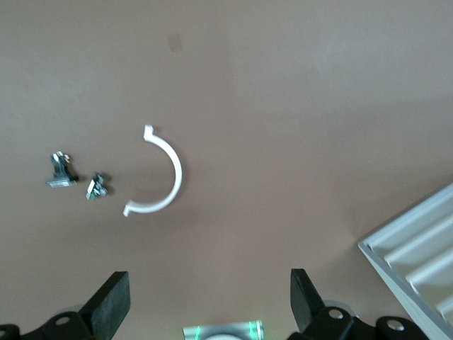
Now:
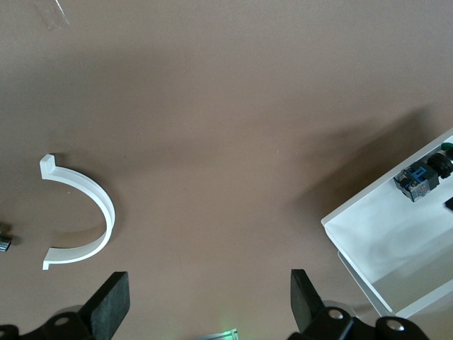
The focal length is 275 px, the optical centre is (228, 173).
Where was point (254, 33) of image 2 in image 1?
[290, 57]
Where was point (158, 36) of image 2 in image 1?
[231, 55]
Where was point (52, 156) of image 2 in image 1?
[151, 127]
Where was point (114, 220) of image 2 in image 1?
[179, 185]
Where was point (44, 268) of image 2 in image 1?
[124, 214]
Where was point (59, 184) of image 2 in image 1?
[152, 147]
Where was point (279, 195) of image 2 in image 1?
[305, 179]
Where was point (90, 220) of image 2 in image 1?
[163, 181]
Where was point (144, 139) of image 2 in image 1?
[212, 122]
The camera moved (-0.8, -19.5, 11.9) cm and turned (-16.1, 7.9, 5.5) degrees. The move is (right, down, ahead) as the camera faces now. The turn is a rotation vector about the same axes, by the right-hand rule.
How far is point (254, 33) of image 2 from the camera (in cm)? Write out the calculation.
Same point in image 1: (290, 57)
Lens distortion: small
Corrected for the turn = (290, 57) rotated by (16.1, -7.9, -5.5) degrees = (241, -50)
Shift in y = -50 - 33 = -83 px
Pixels from centre = -50 - 173 = -223 px
Depth = (focal length * move down - pixels from centre * move ahead) / shift = (275 * (-19.5) - (-223) * 11.9) / (-83) = (-5362.5 - (-2653.7)) / (-83) = -2708.8 / (-83) = 32.6 cm
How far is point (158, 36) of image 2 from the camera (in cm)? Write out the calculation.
Same point in image 1: (231, 55)
Lens distortion: small
Corrected for the turn = (231, 55) rotated by (16.1, -7.9, -5.5) degrees = (172, -52)
Shift in y = -52 - 36 = -88 px
Pixels from centre = -52 - 173 = -225 px
Depth = (focal length * move down - pixels from centre * move ahead) / shift = (275 * (-19.5) - (-225) * 11.9) / (-88) = (-5362.5 - (-2677.5)) / (-88) = -2685 / (-88) = 30.5 cm
